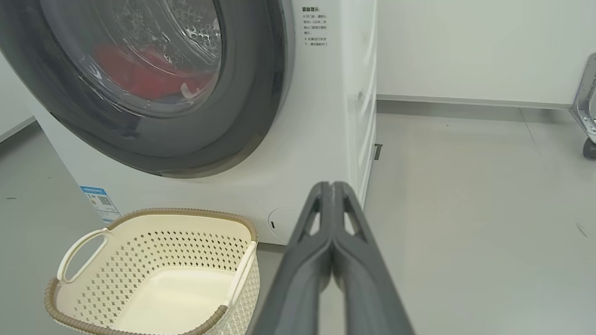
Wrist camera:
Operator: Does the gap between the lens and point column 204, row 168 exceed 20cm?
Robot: Yes
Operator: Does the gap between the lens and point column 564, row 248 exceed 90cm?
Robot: No
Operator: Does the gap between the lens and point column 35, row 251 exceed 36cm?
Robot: Yes
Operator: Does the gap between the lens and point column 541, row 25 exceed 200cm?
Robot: No
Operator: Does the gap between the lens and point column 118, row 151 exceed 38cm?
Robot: Yes
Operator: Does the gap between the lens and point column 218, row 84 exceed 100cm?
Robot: No
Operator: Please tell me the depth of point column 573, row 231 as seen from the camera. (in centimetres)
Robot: It's 61.6cm away.
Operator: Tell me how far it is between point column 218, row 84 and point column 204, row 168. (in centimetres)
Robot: They're about 13.4cm apart.
